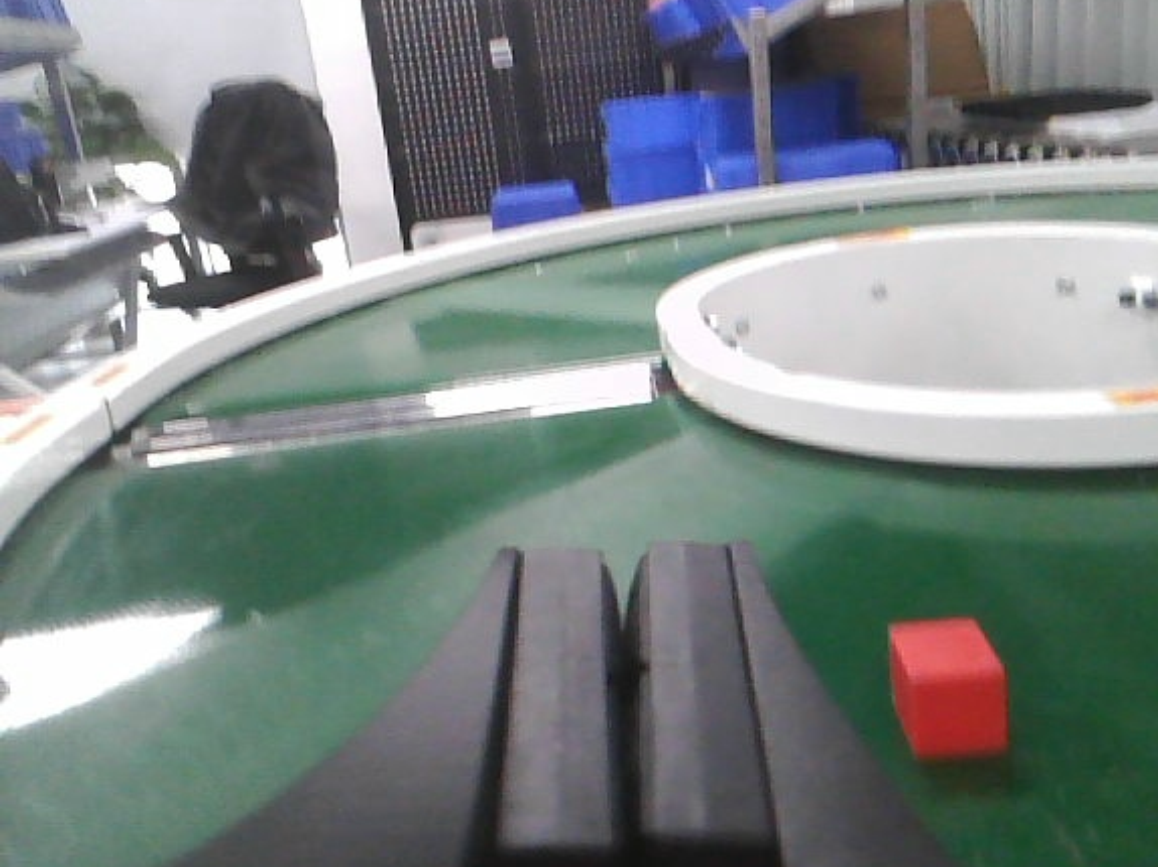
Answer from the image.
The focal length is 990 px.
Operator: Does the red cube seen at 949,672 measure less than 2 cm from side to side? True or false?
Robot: False.
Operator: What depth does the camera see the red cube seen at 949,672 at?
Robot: About 372 mm.
